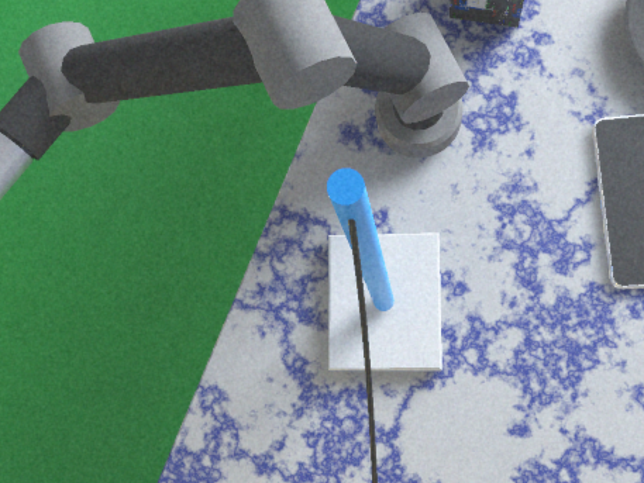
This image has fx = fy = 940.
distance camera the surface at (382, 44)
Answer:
68.7 centimeters
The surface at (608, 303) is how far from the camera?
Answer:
84.6 centimeters
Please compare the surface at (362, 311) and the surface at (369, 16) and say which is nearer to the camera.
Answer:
The surface at (362, 311)
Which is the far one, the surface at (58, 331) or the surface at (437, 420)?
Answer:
The surface at (58, 331)
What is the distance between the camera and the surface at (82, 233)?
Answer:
189.3 centimeters
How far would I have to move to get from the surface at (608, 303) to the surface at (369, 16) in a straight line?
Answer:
35.9 centimeters
